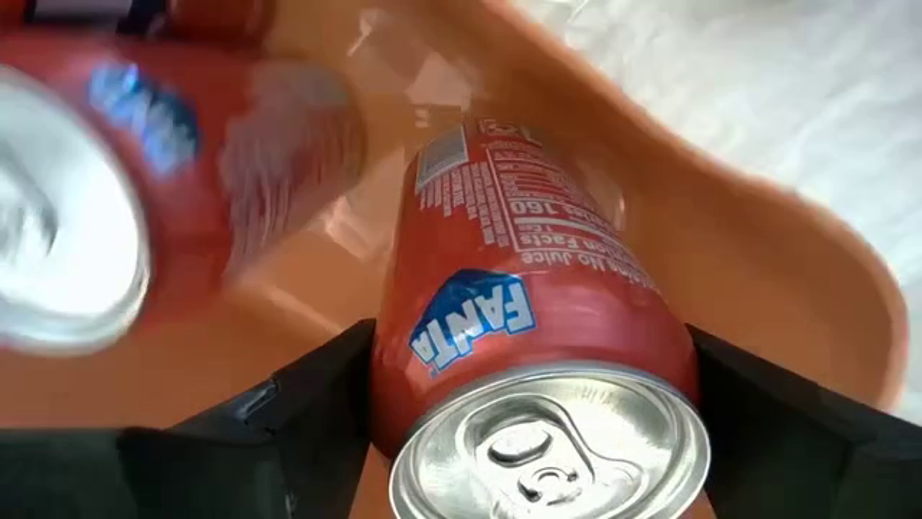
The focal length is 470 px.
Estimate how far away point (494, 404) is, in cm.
7.1
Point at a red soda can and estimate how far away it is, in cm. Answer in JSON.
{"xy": [536, 418], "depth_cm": 7.4}
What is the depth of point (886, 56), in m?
0.17
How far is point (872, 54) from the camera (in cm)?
17.5
